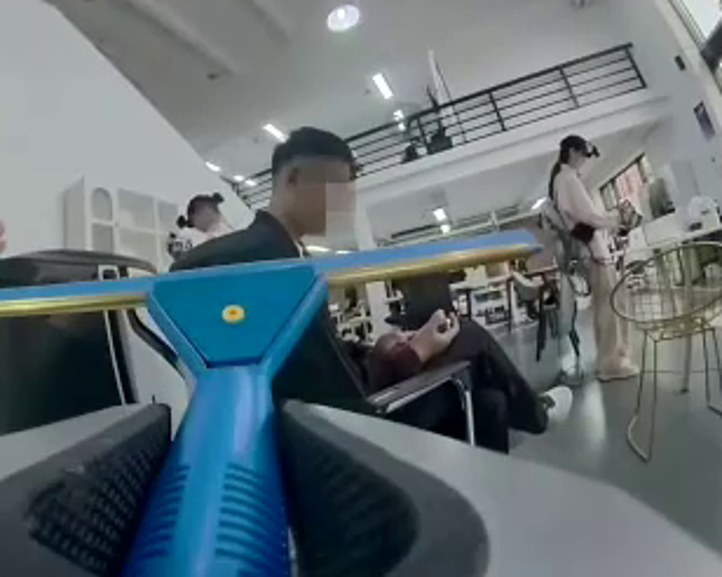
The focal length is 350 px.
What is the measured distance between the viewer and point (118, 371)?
874 millimetres

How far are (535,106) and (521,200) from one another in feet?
5.29

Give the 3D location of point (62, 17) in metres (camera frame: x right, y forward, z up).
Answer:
(-2.437, 1.791, 2.406)

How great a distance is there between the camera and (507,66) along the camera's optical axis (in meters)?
5.67

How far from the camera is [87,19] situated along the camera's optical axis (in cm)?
343.6

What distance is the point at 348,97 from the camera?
21.264 feet

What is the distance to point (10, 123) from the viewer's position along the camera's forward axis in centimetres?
140.5

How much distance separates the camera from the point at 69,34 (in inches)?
73.80

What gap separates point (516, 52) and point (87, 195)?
683.7 centimetres

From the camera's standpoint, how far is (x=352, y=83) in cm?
629.2

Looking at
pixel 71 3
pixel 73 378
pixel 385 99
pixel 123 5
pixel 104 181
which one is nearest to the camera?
pixel 73 378

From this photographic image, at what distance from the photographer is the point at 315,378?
668mm

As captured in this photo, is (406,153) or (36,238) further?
(406,153)

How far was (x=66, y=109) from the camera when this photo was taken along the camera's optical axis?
187.8 cm

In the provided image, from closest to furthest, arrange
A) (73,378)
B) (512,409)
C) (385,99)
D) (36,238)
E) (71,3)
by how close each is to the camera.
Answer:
(73,378) < (512,409) < (36,238) < (71,3) < (385,99)

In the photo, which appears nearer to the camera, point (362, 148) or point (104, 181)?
point (104, 181)

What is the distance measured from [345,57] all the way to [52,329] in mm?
6928

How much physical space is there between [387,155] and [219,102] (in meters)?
3.71

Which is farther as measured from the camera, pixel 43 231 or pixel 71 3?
pixel 71 3

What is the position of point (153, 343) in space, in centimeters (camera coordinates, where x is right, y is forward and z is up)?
(-65.4, 102.8, -20.3)

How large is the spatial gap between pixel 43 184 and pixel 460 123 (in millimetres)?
6253

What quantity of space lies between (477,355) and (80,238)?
7.798 feet

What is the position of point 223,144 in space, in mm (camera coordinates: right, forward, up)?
(-2924, 7126, 3239)
